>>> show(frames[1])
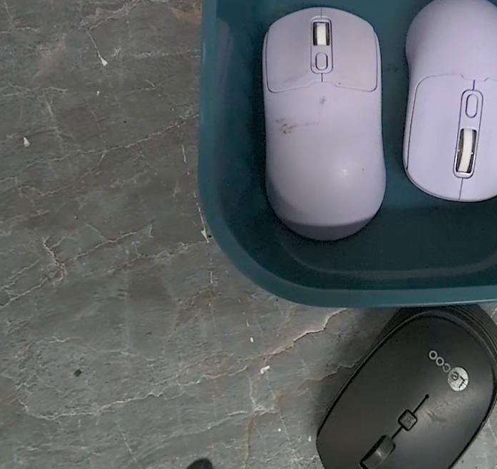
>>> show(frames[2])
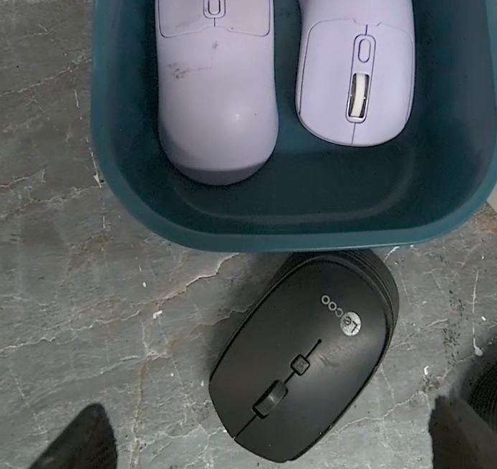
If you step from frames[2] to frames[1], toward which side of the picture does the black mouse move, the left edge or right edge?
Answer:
right edge
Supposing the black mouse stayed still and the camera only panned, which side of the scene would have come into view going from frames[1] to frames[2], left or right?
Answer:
right
